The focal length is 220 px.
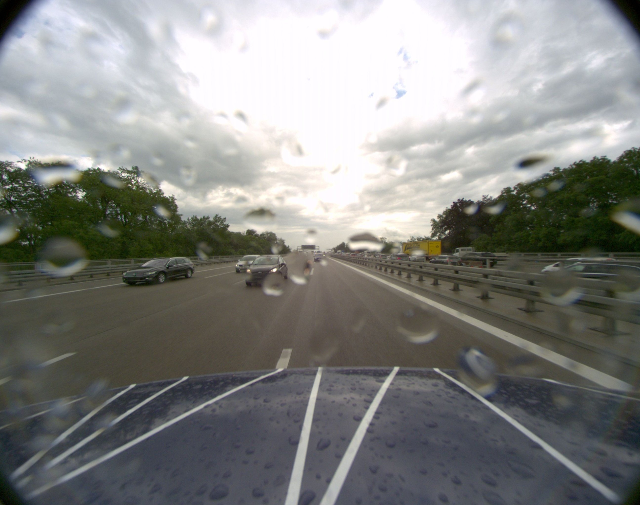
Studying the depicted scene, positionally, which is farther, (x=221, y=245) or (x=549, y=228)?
(x=221, y=245)

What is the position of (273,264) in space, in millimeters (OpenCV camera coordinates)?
(-2662, 559, 12494)

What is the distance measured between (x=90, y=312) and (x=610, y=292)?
12158 mm

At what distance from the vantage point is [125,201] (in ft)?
98.7

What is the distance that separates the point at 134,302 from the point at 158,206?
119 ft

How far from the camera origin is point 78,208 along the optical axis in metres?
29.0

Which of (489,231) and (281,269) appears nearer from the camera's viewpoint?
(281,269)

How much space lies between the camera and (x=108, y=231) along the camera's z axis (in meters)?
26.0

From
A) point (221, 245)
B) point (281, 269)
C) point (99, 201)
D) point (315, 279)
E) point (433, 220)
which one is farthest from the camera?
point (433, 220)

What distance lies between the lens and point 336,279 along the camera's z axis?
1279 centimetres

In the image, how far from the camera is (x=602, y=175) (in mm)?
33702

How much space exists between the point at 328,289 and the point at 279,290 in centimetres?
220

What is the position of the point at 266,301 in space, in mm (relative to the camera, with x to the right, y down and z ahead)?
(-1918, 1620, 7887)

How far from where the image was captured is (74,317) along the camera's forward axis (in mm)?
6402

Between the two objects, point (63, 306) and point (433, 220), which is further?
point (433, 220)

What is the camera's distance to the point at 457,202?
64.6 metres

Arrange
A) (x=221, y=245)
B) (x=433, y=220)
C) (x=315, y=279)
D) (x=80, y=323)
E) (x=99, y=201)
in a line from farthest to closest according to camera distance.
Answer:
(x=433, y=220), (x=221, y=245), (x=99, y=201), (x=315, y=279), (x=80, y=323)

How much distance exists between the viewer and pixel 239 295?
8973 millimetres

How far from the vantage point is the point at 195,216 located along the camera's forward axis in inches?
1890

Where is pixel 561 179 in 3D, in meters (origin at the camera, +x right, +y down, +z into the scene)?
(41.19, -12.93, 38.55)

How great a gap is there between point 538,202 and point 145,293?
52395 millimetres

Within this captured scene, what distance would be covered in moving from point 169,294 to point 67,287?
341 inches

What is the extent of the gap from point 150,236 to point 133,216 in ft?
13.2
